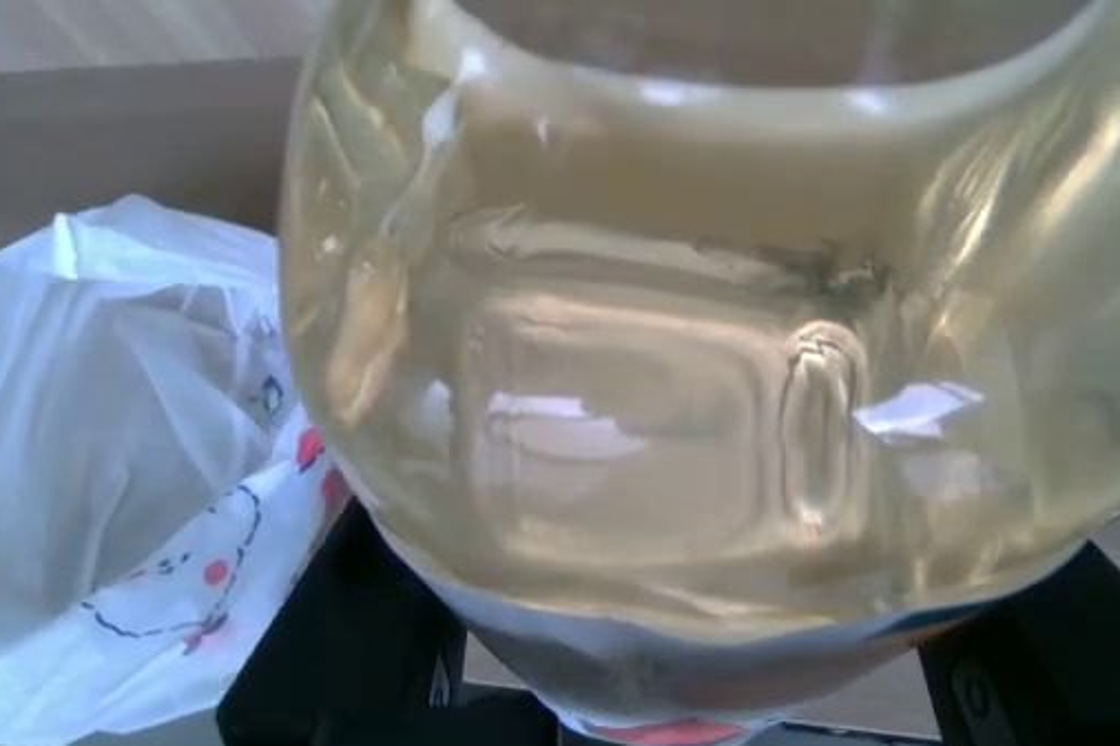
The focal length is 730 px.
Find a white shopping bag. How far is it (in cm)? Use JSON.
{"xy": [118, 477], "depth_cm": 47.6}
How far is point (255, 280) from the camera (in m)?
0.425
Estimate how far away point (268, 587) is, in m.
0.399
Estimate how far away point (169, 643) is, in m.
0.378
